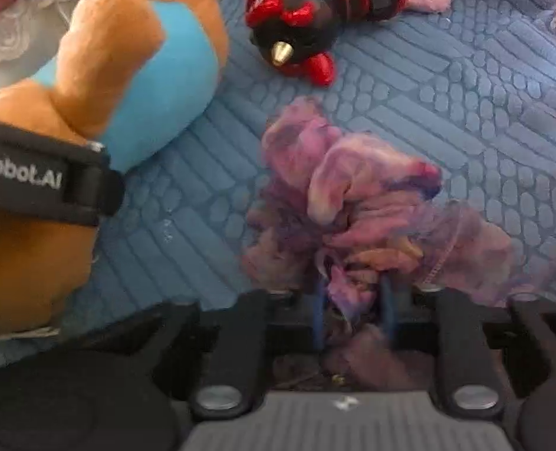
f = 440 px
**what is distance of the purple scrunchie near (359, 209) to the camera**
Approx. 12.7 cm.

**So how far away from us is the blue quilted cushion near (460, 86) in this picture?**
Approx. 20.5 cm.

**Report the depth value at point (225, 176).**
Approx. 19.8 cm.

**Which one is deeper in the image, point (219, 153) or point (474, 335)?**
Point (219, 153).

